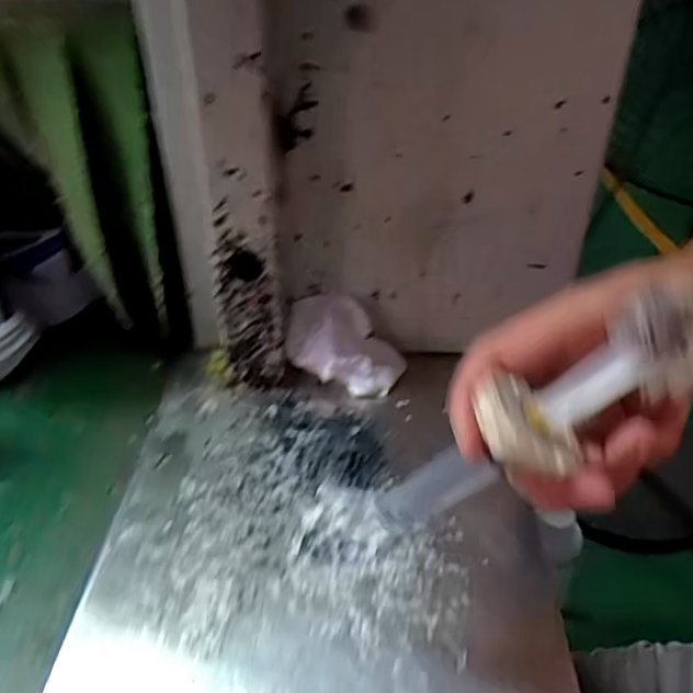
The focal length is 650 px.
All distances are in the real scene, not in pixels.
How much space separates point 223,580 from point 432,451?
151mm

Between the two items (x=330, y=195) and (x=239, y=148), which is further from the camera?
(x=330, y=195)

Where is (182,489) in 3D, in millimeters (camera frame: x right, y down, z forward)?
(-96, 84, 380)

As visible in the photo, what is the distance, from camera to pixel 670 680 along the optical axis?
0.451m

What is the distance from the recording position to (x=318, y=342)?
450 millimetres

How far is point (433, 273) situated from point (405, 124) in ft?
0.340

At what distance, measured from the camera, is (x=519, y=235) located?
0.425m

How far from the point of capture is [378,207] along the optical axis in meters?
0.419

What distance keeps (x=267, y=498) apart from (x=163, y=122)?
227mm

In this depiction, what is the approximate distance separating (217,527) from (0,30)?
0.994 feet

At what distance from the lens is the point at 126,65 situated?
372 millimetres

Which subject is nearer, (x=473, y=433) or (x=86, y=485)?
(x=473, y=433)

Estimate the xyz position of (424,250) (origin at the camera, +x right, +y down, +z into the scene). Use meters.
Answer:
(0.053, -0.064, 0.436)

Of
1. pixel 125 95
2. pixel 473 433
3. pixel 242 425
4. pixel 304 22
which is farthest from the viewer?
pixel 242 425

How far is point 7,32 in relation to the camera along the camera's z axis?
36.5cm

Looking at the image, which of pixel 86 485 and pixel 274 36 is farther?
pixel 86 485

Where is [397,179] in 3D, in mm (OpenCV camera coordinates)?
(32, -105, 407)

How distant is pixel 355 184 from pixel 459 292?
10.6 centimetres

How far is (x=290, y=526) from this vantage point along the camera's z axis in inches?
14.03

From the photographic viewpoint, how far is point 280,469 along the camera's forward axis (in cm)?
38.9

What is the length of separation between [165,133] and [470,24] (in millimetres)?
185

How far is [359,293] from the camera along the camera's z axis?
45.4cm

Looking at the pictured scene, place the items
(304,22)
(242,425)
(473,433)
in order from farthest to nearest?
(242,425), (304,22), (473,433)
